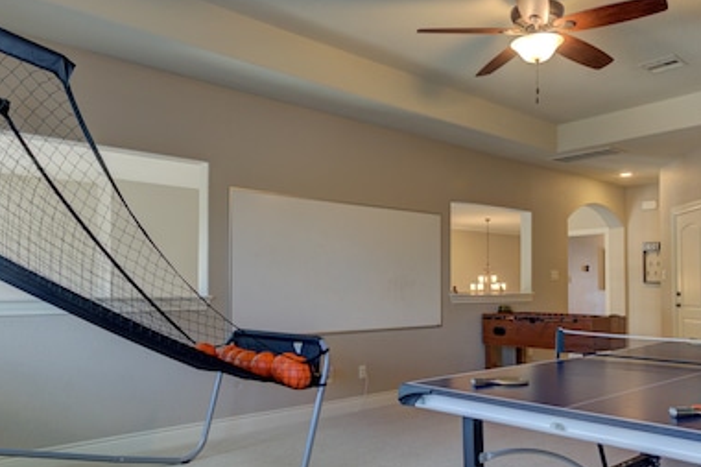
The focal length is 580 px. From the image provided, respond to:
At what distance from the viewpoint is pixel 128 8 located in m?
3.42

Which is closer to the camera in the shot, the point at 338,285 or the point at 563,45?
the point at 563,45

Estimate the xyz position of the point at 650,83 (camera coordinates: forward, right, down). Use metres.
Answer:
(4.68, 2.53, -1.26)

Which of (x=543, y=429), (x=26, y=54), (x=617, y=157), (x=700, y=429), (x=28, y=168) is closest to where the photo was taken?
(x=700, y=429)

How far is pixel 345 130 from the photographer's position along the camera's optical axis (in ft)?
16.5

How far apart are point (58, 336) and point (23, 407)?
422 mm

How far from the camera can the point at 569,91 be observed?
4953mm

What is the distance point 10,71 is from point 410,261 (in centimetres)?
327

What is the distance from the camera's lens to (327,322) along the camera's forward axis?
4817 millimetres

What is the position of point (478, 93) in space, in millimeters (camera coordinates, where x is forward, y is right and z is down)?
(5084, 1148, -1237)

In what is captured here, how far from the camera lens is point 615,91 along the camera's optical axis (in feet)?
16.1

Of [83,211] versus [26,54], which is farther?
[83,211]

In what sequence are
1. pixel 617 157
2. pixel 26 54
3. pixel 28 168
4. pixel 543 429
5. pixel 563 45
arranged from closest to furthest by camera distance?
pixel 543 429, pixel 26 54, pixel 563 45, pixel 28 168, pixel 617 157

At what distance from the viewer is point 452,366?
222 inches

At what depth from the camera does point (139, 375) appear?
3941 millimetres

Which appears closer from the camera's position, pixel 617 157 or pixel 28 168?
pixel 28 168

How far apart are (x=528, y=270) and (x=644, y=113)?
84.3 inches

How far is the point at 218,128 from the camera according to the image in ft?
14.3

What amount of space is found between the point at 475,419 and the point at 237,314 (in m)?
2.58

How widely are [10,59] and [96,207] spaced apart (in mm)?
1337

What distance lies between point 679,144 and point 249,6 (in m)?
4.37

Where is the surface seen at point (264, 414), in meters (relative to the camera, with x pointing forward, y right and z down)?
(4.41, -0.62, 1.36)

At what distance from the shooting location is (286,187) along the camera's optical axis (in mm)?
4673
